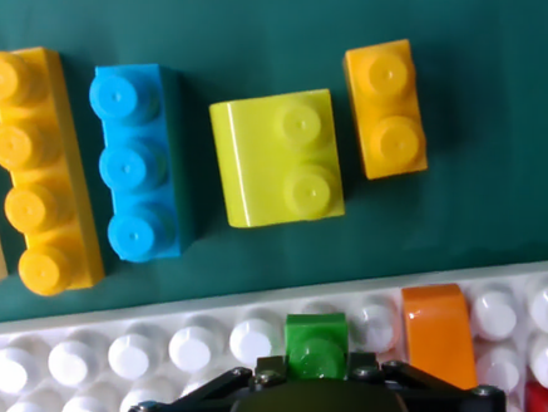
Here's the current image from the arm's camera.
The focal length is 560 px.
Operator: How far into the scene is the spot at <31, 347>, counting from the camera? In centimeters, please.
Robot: Approx. 32.4 cm.
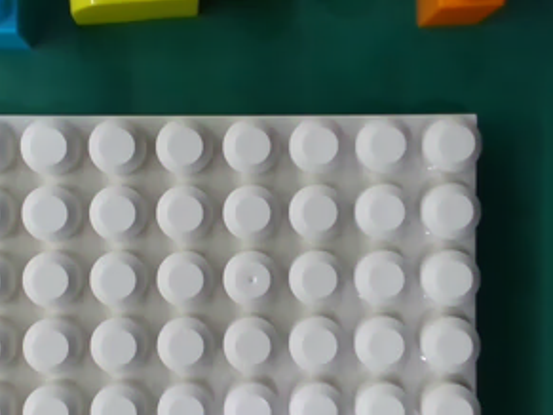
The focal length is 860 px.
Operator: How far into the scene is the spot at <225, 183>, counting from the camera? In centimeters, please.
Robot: Approx. 41.2 cm.
